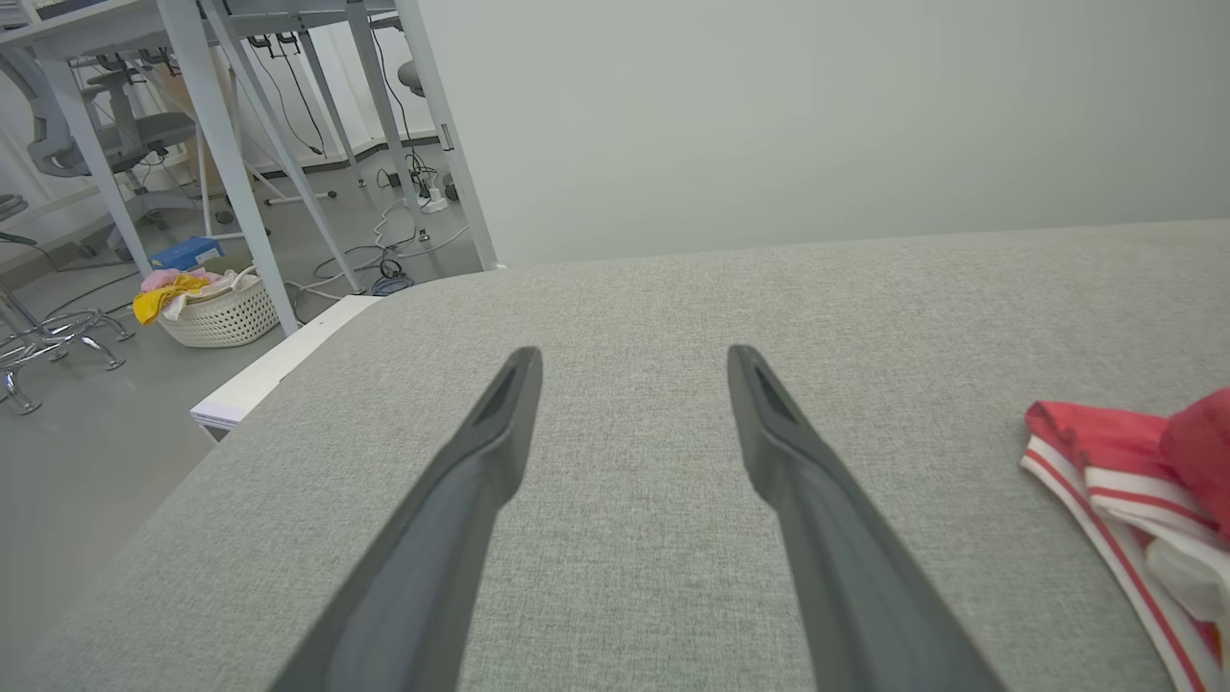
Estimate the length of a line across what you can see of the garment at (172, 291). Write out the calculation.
Physical size: about 16.0 cm
Opposite edges: (136, 314), (197, 276)
Size in pixels = sqrt((197 - 136)^2 + (314 - 276)^2) = 72 px
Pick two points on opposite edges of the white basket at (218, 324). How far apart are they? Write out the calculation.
Physical size: about 13.1 cm
Opposite edges: (210, 295), (225, 346)
Size in pixels = sqrt((225 - 210)^2 + (346 - 295)^2) = 53 px
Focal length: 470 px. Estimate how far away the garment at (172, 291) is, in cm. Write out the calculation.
Distance = focal length * physical size / size in pixels = 470 * 16.0 / 72 = 104.4 cm
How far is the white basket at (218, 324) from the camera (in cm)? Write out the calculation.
Distance = focal length * physical size / size in pixels = 470 * 13.1 / 53 = 116.2 cm
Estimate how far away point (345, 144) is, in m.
2.213
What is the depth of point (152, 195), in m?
2.026
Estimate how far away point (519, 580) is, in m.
0.195
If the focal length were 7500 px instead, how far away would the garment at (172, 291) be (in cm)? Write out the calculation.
Distance = focal length * physical size / size in pixels = 7500 * 16.0 / 72 = 1666.7 cm
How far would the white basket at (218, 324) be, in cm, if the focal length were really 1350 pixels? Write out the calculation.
Distance = focal length * physical size / size in pixels = 1350 * 13.1 / 53 = 333.7 cm
